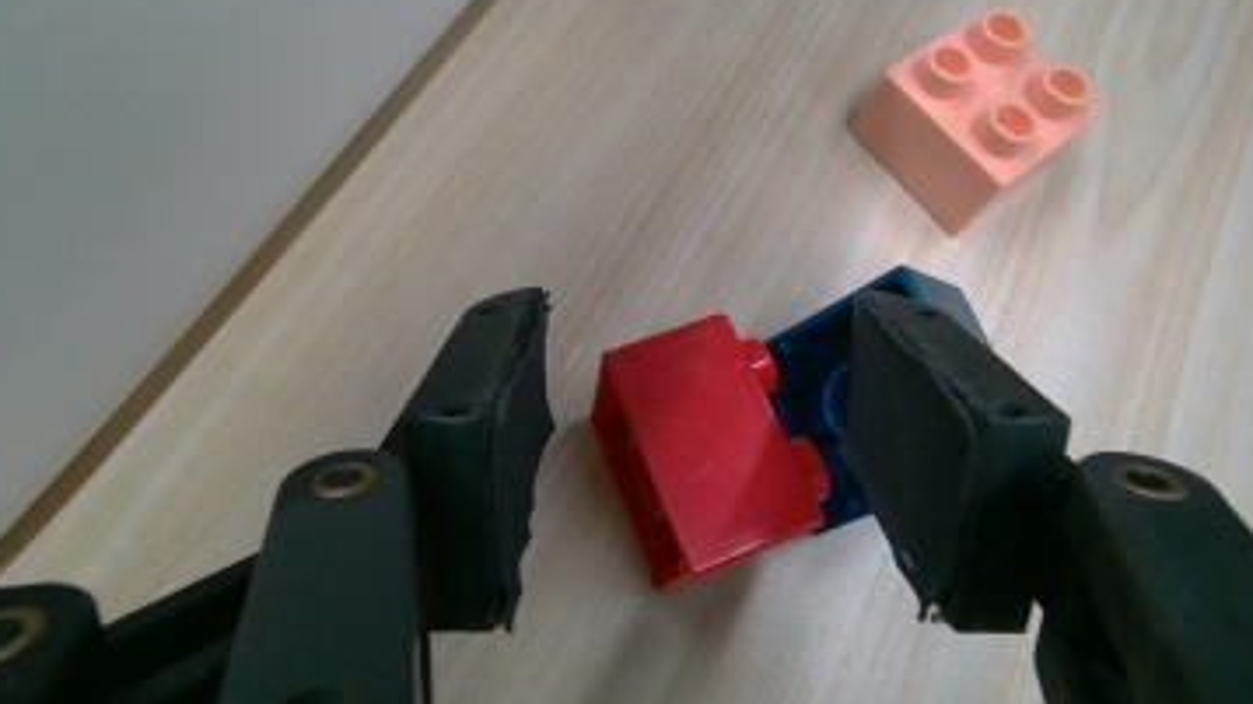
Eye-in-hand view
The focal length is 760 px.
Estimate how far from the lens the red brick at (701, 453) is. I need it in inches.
Around 3.9 inches.
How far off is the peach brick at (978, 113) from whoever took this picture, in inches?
Around 5.7 inches.
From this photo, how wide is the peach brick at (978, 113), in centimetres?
Around 3.6 centimetres.
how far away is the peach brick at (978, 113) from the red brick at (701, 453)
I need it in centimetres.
Around 9.1 centimetres.
